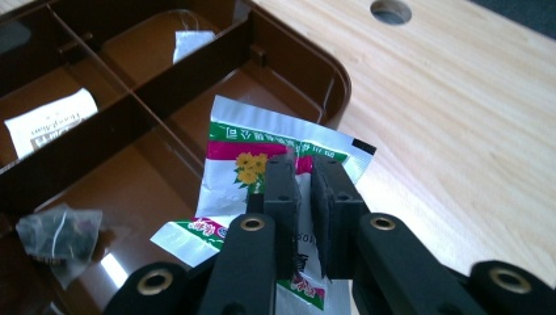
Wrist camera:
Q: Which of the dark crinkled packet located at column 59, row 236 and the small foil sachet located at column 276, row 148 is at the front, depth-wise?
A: small foil sachet
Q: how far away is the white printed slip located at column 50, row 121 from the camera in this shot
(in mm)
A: 246
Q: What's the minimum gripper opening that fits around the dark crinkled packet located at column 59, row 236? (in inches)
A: 1.7
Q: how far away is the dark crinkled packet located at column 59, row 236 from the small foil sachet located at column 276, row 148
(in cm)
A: 16.5
